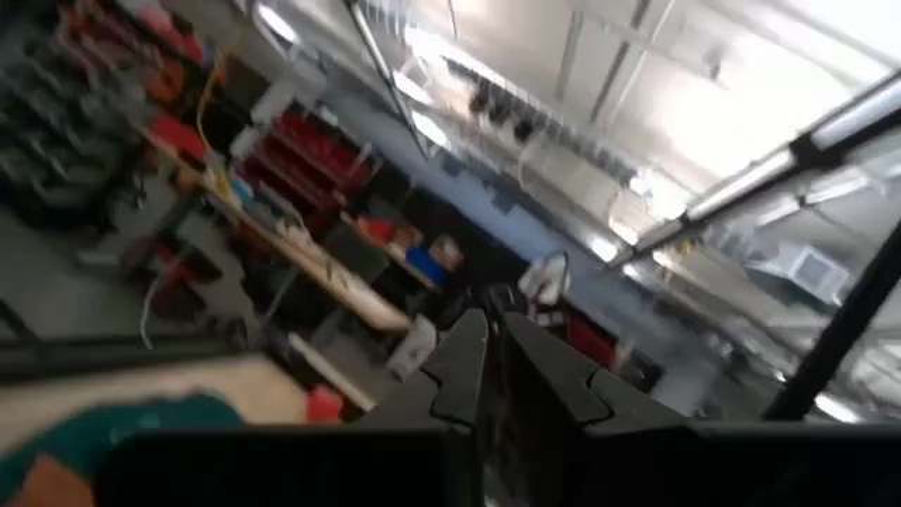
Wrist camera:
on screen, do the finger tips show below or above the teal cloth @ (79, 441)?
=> above
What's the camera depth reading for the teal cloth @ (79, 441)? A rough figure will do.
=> approx. 362 mm
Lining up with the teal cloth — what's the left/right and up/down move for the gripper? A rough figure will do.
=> left 311 mm and down 207 mm
